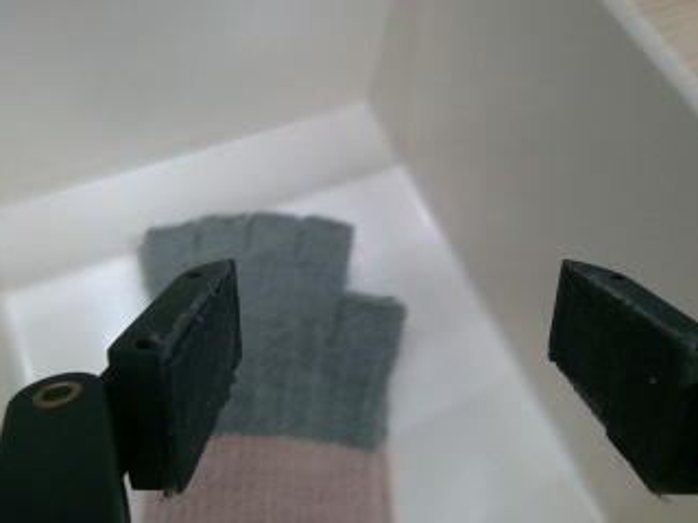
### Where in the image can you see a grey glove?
column 293, row 327

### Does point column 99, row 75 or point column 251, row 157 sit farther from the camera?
point column 251, row 157

